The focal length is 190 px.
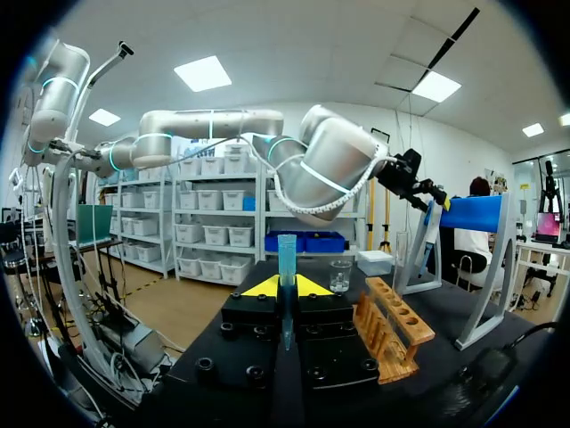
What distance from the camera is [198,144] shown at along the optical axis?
2.656 meters

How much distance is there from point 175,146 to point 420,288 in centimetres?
336.6

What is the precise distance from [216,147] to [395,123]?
284.8 centimetres

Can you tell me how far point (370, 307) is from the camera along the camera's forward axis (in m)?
0.278

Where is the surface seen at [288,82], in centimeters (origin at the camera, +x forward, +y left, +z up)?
(208.9, 0.8, 166.9)

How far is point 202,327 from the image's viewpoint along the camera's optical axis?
1.222 meters

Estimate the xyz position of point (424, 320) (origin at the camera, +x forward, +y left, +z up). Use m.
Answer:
(0.274, -0.296, -0.244)

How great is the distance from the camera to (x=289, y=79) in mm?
2027

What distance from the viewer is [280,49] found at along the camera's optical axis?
1.463 metres

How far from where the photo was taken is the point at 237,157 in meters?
2.112

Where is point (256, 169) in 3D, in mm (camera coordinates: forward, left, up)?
(2257, 401, 477)

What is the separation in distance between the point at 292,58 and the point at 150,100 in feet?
7.472

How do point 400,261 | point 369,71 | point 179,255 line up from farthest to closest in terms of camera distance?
point 179,255
point 369,71
point 400,261

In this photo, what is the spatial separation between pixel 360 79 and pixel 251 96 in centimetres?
156.7

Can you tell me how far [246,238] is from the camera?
2093 mm

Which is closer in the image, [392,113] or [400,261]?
[400,261]

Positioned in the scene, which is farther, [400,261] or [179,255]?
[179,255]

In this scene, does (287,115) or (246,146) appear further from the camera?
(287,115)

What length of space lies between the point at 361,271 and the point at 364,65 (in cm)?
220.6

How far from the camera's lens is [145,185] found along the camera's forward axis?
2.576 meters

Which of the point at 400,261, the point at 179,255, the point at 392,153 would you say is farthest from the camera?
the point at 392,153

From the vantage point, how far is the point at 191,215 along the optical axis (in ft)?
8.499

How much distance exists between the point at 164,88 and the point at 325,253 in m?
3.087
